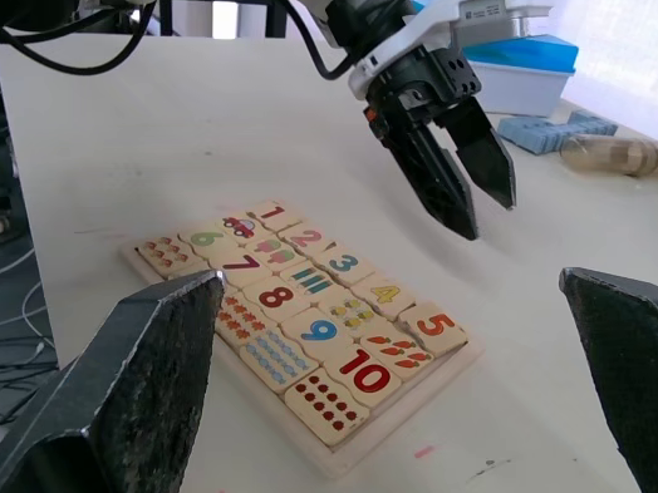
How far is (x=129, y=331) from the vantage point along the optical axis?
0.228ft

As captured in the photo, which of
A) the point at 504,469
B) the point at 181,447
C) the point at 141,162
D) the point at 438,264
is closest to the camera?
the point at 181,447

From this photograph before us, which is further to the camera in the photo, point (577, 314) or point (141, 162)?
point (141, 162)

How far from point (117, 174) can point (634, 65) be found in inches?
32.60

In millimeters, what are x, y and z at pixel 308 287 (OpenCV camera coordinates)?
(-13, 26, 305)

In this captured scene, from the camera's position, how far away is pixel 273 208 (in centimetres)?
37.5

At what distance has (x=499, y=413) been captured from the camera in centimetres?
24.6

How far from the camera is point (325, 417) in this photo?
230 mm

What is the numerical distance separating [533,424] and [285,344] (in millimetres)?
134

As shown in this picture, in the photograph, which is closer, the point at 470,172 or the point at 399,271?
the point at 399,271

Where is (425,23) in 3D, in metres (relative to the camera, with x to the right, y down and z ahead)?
(0.054, -0.126, 0.276)

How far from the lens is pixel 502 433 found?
0.24 m

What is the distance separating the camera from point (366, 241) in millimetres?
359

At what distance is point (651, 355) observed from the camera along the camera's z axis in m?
0.07

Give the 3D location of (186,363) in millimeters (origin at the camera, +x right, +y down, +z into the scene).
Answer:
(-24, 20, 83)

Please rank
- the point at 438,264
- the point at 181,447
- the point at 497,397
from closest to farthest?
the point at 181,447, the point at 497,397, the point at 438,264

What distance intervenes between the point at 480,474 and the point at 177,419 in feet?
0.60

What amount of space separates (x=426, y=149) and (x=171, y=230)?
18.0 centimetres

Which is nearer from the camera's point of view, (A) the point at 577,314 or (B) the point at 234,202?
(A) the point at 577,314

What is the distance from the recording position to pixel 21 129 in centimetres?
43.9

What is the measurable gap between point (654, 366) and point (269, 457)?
177mm

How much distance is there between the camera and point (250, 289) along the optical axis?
0.974 ft

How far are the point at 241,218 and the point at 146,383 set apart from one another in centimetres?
29.7
